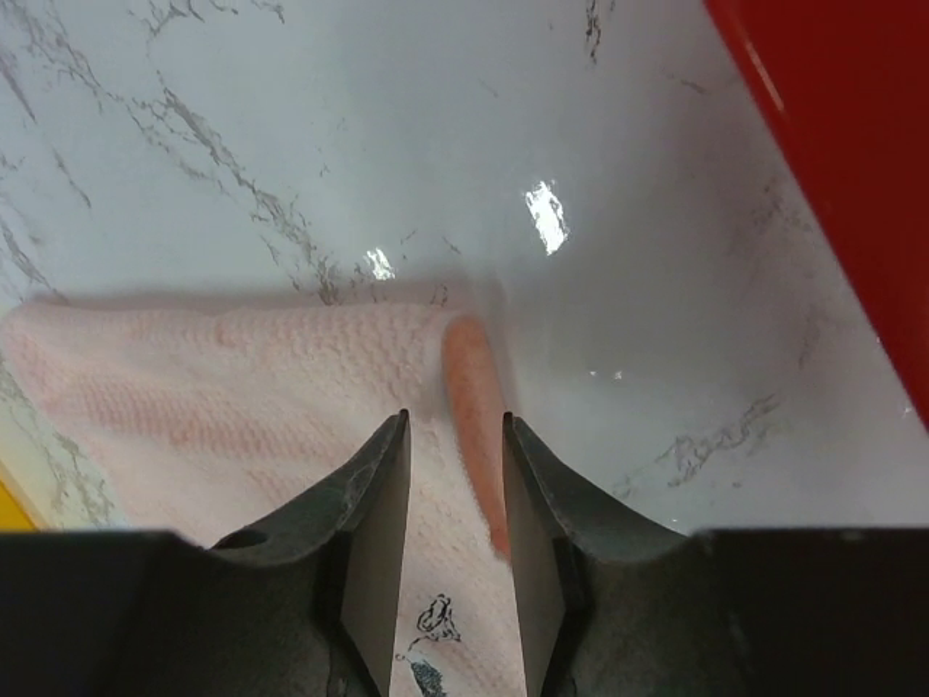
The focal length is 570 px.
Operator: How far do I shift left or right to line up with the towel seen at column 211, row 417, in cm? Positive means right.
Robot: -10
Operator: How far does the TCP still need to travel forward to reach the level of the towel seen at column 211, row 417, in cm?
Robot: 5
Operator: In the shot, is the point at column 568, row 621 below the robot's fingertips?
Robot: yes
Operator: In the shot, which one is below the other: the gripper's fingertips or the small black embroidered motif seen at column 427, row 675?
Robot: the small black embroidered motif seen at column 427, row 675
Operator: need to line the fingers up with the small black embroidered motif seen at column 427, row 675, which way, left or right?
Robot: left
